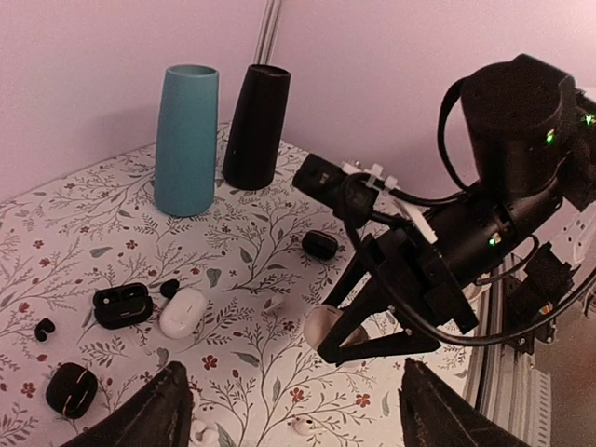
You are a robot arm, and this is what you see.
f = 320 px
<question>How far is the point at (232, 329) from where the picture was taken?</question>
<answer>approximately 33.9 centimeters</answer>
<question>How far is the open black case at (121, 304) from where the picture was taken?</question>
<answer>approximately 29.2 centimeters</answer>
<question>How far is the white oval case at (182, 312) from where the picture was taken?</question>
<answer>approximately 31.1 centimeters</answer>
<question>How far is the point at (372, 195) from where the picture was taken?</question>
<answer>approximately 18.7 centimeters</answer>
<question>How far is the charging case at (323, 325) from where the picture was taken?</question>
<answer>approximately 21.6 centimeters</answer>
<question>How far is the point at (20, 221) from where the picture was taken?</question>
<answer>approximately 35.7 centimeters</answer>
